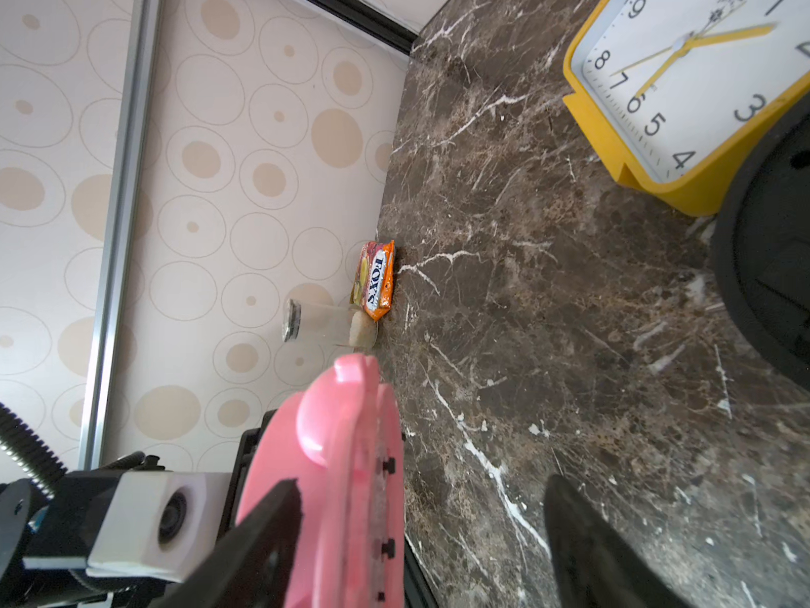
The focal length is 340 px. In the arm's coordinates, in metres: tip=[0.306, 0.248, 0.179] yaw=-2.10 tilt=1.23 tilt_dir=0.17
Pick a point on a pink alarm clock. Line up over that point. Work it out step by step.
Pink alarm clock: pixel (343, 475)
Going straight down, the gripper lands at: (423, 495)
Error right in the picture ≈ -0.001 m
Error up in the picture ≈ 0.006 m
Picture right, in the arm's axes = (cos(yaw), sin(yaw)) = (cos(-2.10), sin(-2.10)) = (-0.505, -0.863)
Picture up, in the arm's axes = (-sin(yaw), cos(yaw)) = (0.863, -0.505)
Move = error right · picture right + error up · picture up = -0.001 · (-0.505, -0.863) + 0.006 · (0.863, -0.505) = (0.006, -0.002) m
Goal = tip + move = (0.306, 0.248) + (0.006, -0.002) = (0.312, 0.246) m
Length of the move = √(0.006² + (-0.002)²) = 0.006 m
Already lined up (within 0.02 m)? 0.006 < 0.02, so yes
